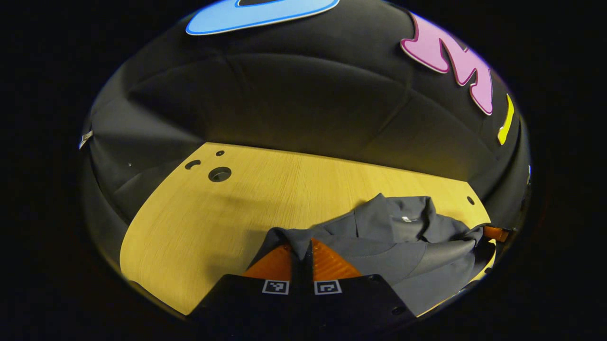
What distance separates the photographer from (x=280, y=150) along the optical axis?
15.27 inches

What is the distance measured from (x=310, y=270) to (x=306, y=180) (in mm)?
242

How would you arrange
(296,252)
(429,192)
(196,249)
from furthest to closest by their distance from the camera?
(429,192) > (196,249) > (296,252)

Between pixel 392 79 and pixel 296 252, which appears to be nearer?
pixel 296 252

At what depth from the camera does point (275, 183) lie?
30.0 centimetres

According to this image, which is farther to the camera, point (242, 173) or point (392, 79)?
point (242, 173)

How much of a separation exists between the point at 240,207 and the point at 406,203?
0.33 meters

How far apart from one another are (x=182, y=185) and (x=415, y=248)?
48.9cm

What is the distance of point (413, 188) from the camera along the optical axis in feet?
1.07

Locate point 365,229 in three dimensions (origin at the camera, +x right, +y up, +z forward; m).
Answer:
(0.104, -0.105, 0.221)

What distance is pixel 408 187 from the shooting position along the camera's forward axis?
32.9 centimetres

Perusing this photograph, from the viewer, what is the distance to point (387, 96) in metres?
0.21

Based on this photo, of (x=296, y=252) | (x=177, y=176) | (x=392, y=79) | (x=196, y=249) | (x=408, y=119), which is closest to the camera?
(x=296, y=252)

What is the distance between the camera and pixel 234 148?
391mm

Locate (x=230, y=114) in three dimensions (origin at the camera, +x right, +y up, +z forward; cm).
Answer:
(-16.2, 15.2, 29.0)

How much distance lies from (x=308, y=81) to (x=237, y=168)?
25.5 cm

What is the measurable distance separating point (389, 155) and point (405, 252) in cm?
26.7

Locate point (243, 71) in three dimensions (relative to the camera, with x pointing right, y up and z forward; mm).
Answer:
(-105, 208, 197)

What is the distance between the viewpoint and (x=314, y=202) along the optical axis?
270mm

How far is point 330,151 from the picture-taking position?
36.5cm

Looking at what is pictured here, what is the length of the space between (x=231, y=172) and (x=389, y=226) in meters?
0.34

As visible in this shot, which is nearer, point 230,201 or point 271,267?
point 271,267

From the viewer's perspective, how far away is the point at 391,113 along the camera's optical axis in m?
0.24
